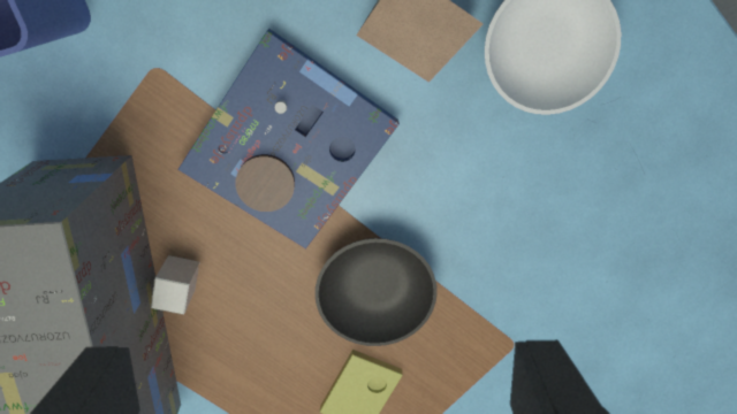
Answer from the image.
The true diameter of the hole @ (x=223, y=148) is 0.8 centimeters.
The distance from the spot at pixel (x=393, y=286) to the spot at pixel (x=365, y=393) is 10.9 centimeters.
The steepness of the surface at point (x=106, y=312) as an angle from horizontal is 90°.
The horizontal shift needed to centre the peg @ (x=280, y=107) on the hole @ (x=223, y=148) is 5.6 centimeters.
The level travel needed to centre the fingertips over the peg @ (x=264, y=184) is 9.6 centimeters.
